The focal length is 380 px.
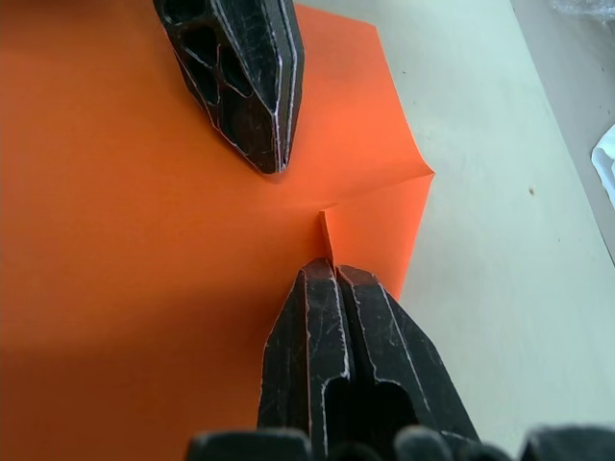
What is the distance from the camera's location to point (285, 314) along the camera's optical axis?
0.072 metres

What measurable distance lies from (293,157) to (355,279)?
0.047m

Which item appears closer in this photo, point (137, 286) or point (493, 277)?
point (137, 286)

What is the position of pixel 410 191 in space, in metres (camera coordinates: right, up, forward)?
(0.035, 0.012, 0.128)

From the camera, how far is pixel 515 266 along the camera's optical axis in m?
0.148

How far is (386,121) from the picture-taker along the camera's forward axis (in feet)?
0.452

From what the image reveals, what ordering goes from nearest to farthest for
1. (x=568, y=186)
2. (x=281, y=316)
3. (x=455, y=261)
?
(x=281, y=316)
(x=455, y=261)
(x=568, y=186)

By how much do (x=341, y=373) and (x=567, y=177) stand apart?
19.2 cm

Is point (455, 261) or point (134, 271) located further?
point (455, 261)

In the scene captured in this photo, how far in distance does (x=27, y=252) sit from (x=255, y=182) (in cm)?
5.5

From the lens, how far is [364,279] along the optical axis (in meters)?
0.083

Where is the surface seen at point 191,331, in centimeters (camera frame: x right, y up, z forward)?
(-2.7, -2.4, 8.6)

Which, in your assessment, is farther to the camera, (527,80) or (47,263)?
(527,80)

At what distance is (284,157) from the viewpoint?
3.86 inches

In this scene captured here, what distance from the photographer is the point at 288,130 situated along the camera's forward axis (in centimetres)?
9.6

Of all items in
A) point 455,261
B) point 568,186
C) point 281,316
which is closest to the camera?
point 281,316

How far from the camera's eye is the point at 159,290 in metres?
0.086

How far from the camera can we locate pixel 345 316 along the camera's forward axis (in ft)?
0.233

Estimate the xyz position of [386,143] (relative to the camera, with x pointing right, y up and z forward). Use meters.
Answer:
(0.028, 0.030, 0.133)

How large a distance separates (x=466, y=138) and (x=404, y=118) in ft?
0.111

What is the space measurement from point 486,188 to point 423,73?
0.181ft

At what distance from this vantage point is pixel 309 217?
0.355 feet

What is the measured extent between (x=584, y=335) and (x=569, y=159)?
0.094m
